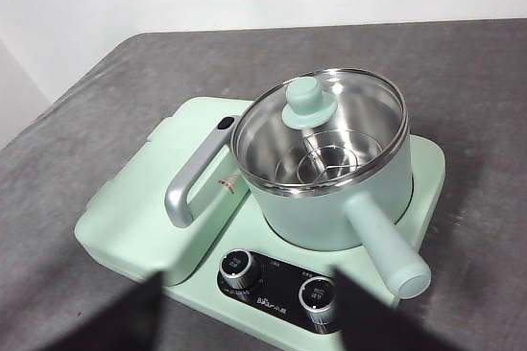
Can you confirm the lid @ [323, 130] lies to the right of the end effector? Return JSON.
Answer:
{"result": true}
How far does the arm still need to advance before the fingertips are even with the knob @ [240, 270], in centimeters? Return JSON.
Answer:
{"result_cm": 23.5}
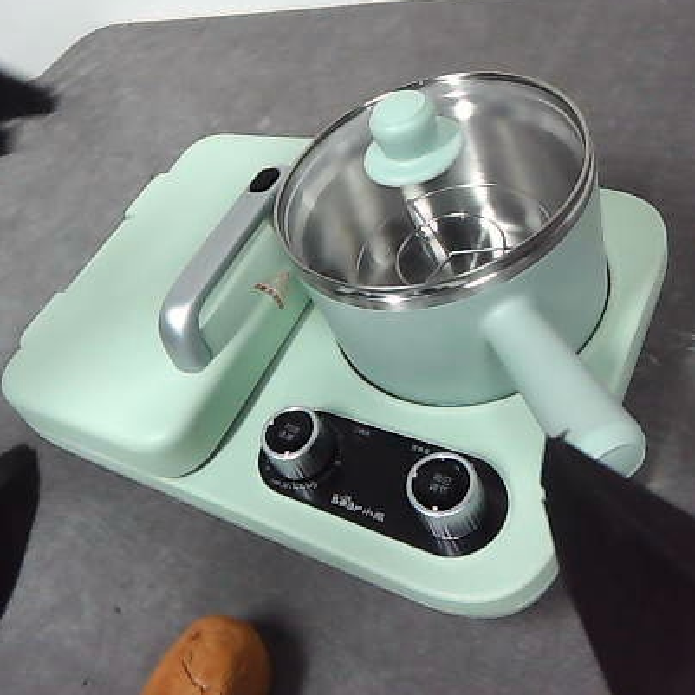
Can you confirm the lid @ [435, 191] lies to the right of the end effector? Return JSON.
Answer:
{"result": true}
How far does the arm still need to advance before the fingertips are even with the lid @ [435, 191], in centimeters? Return JSON.
Answer:
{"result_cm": 27.4}
